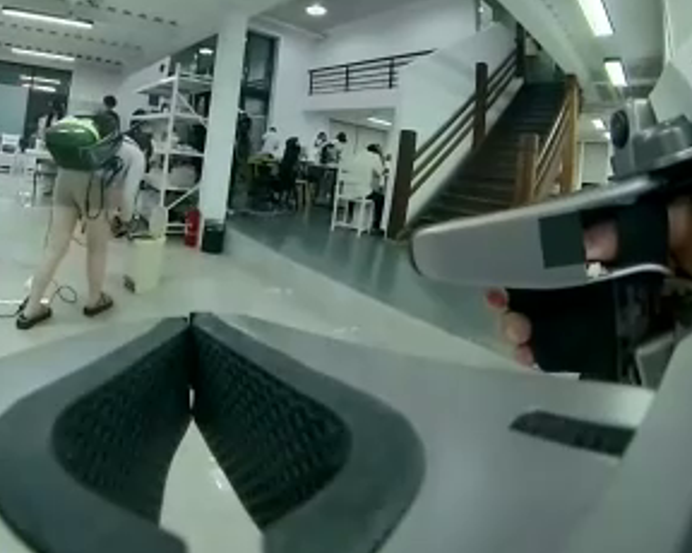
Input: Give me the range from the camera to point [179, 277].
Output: 2834 mm.
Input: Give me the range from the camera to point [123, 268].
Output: 2666 mm.
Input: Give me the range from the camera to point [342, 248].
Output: 3755 mm.
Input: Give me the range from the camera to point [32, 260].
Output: 2195 mm.
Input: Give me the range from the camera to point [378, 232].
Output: 4843 mm.
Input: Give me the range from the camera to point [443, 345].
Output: 2271 mm.
